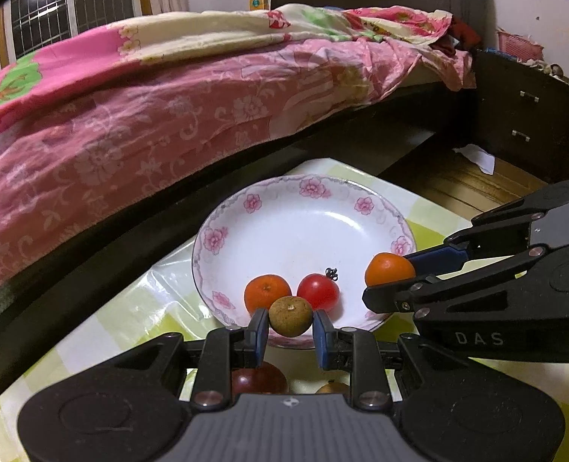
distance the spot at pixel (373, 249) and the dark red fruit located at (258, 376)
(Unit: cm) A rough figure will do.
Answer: Around 15 cm.
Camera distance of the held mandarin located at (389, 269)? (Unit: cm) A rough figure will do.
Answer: Around 16 cm.
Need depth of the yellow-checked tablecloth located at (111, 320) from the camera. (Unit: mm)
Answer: Around 202 mm.
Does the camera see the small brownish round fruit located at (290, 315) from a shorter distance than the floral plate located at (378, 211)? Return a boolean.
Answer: True
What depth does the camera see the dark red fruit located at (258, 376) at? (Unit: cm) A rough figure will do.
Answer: Around 14 cm.
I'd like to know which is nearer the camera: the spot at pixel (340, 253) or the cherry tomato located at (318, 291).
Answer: The cherry tomato located at (318, 291).
